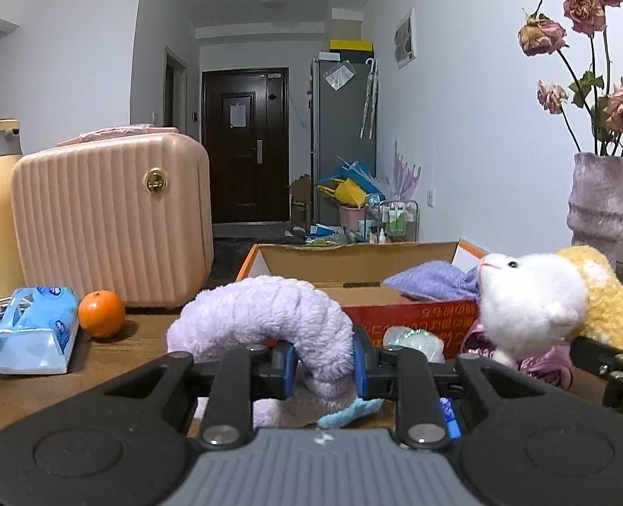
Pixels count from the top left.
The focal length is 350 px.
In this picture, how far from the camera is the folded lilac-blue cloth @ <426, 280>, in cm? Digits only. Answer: 38.8
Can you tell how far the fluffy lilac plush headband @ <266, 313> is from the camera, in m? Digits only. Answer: 0.128
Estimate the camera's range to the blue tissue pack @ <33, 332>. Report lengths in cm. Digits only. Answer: 27.1
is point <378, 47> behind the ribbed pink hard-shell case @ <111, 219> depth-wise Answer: yes
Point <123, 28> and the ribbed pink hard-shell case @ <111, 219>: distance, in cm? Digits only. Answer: 265.8
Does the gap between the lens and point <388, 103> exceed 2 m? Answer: yes
